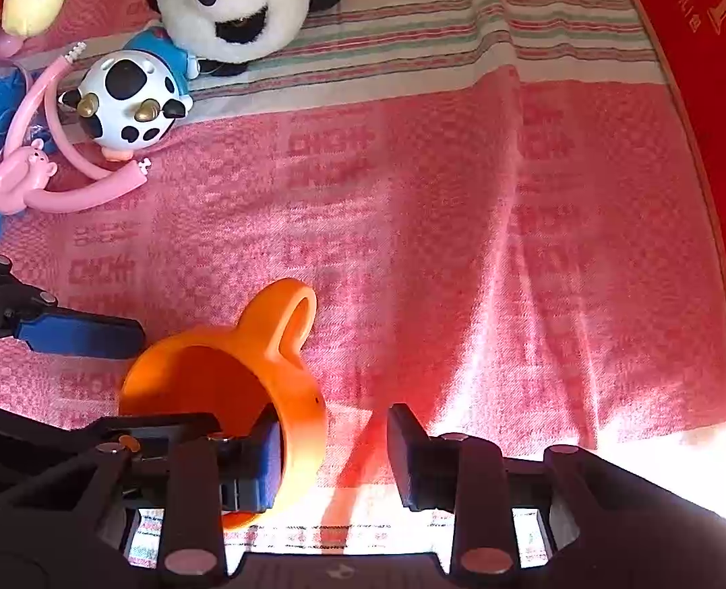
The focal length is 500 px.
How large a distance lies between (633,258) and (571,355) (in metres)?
0.054

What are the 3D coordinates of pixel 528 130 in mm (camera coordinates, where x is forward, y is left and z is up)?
(219, -78, 76)

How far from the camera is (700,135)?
0.655 ft

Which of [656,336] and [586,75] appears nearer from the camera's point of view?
[656,336]

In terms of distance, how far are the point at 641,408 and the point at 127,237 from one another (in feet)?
0.794

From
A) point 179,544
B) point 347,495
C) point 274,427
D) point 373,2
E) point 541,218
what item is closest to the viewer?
point 179,544

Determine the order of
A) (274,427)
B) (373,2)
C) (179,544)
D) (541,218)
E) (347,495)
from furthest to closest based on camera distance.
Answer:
(373,2)
(541,218)
(347,495)
(274,427)
(179,544)

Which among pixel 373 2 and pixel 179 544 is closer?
pixel 179 544

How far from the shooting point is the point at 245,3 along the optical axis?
7.37 inches

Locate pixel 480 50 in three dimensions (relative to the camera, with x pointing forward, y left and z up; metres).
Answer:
(0.229, -0.060, 0.123)

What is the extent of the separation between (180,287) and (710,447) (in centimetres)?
24.4

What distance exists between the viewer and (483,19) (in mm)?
228

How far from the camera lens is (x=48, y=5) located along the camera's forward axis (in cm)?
19.9

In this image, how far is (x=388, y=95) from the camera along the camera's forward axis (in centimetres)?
23.3

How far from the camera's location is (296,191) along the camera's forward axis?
0.220 m

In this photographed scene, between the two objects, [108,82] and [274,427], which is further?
[108,82]

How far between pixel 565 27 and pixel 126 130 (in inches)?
9.11

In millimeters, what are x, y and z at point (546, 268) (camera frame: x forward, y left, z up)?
(201, -76, 11)

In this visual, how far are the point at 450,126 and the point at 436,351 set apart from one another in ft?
0.348

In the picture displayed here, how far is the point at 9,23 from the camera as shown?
0.194 meters

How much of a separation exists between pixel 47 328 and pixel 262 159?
0.123m

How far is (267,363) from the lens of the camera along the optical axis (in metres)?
0.133

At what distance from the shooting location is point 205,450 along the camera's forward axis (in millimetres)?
87
